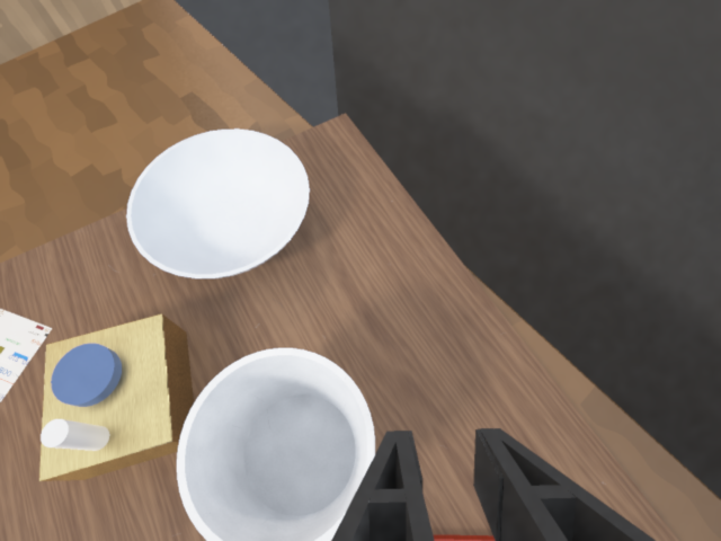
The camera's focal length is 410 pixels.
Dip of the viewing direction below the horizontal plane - 64 degrees
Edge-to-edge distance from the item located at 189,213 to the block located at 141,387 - 0.030 m
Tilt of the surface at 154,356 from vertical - 90 degrees
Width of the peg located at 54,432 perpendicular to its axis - 0.013 m
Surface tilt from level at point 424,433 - 0 degrees
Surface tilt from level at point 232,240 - 0 degrees
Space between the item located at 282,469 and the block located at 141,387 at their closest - 0.025 m
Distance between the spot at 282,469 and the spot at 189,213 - 0.221 m
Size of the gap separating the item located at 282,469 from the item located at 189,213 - 0.079 m
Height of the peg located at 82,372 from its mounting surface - 0.009 m
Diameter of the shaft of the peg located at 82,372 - 0.037 m
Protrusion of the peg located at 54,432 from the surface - 0.037 m
